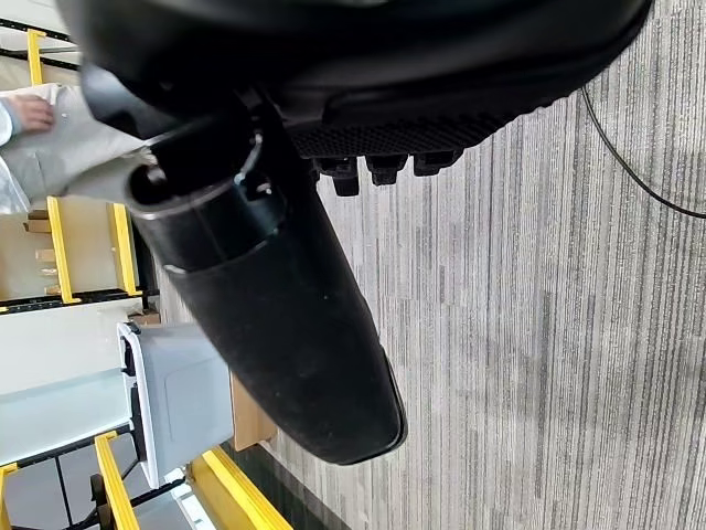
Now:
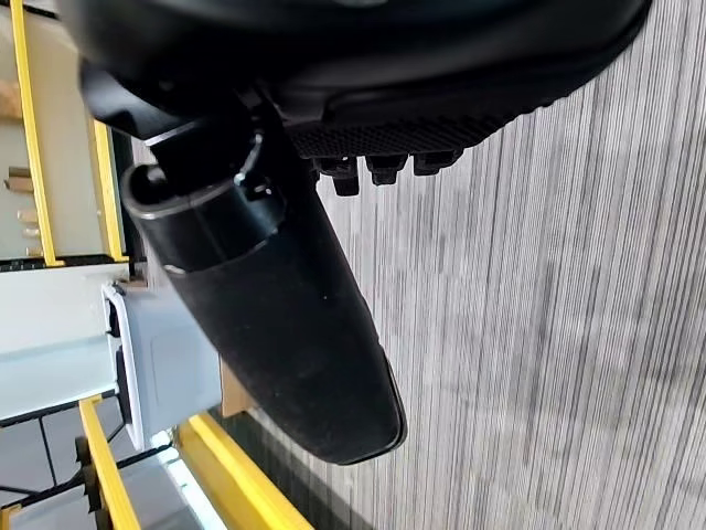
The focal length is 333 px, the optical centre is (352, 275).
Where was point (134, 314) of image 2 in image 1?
[148, 351]
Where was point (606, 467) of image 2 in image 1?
[616, 497]
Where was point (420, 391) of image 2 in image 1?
[430, 422]
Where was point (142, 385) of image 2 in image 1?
[157, 421]
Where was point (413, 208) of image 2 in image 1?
[413, 242]
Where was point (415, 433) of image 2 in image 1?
[426, 467]
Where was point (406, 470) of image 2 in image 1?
[420, 503]
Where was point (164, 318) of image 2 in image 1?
[178, 354]
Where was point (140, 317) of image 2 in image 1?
[154, 353]
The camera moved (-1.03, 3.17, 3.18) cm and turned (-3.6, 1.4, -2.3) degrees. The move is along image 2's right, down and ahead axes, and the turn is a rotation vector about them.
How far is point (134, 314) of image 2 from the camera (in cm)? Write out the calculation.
Same point in image 1: (148, 351)
Lens distortion: small
Corrected for the turn = (148, 351) rotated by (3.6, -1.4, 2.3) degrees = (137, 322)
Parallax in y = 322 − 314 = 8 px, too small to triangulate
Depth ≈ 107.3 cm
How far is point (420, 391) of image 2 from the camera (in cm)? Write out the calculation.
Same point in image 1: (430, 422)
Lens distortion: small
Corrected for the turn = (430, 422) rotated by (3.6, -1.4, 2.3) degrees = (414, 400)
Parallax in y = 400 − 391 = 9 px, too small to triangulate
Depth ≈ 84.7 cm
